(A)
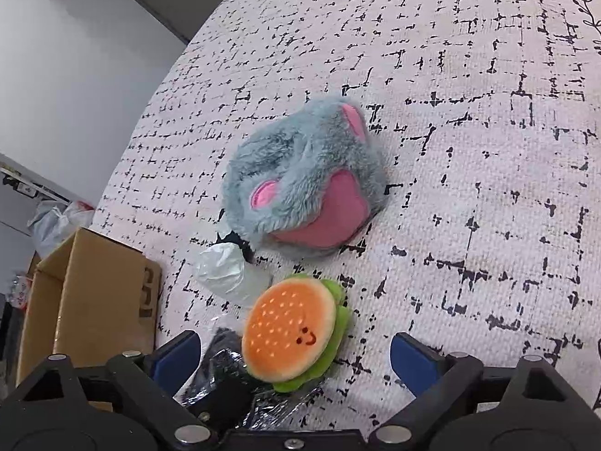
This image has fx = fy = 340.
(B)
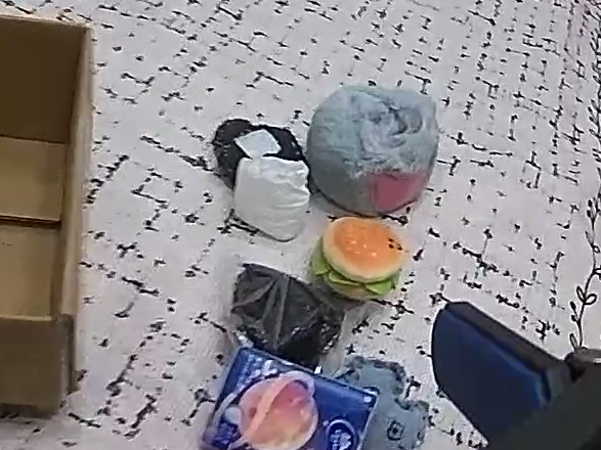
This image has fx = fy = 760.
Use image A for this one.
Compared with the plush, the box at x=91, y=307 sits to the left in the photo.
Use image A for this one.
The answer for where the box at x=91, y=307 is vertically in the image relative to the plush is down.
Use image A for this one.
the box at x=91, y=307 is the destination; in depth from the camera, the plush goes farther
